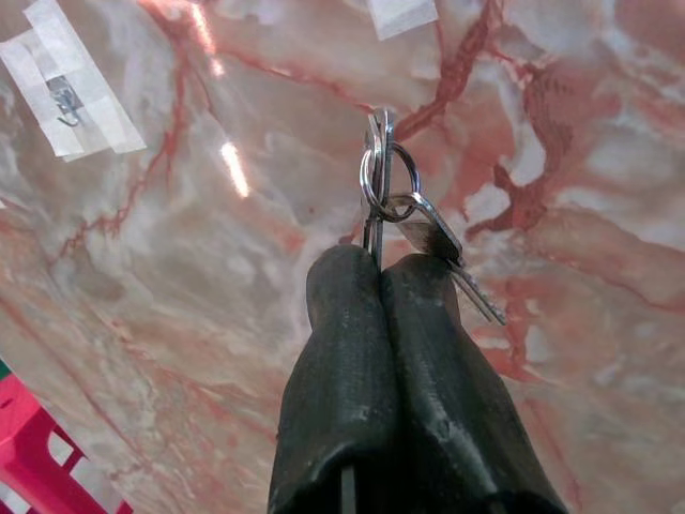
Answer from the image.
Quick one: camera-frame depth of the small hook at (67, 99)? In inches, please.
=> 12.8
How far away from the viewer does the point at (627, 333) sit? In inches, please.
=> 11.0
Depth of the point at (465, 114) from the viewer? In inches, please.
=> 9.5
